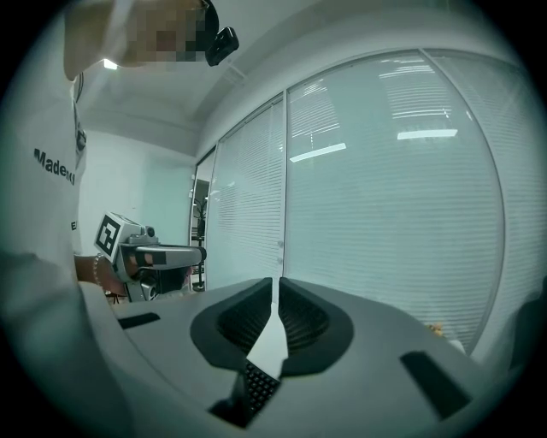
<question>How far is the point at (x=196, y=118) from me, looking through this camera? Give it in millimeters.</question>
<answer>2064mm</answer>
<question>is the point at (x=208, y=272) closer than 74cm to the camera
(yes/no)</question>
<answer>no</answer>
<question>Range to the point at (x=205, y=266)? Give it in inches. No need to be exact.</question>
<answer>54in</answer>
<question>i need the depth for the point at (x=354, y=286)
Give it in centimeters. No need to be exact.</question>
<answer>48cm</answer>
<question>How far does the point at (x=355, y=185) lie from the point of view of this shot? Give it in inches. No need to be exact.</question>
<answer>20in</answer>
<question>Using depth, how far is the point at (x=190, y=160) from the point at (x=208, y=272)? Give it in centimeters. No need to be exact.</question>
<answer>203cm</answer>
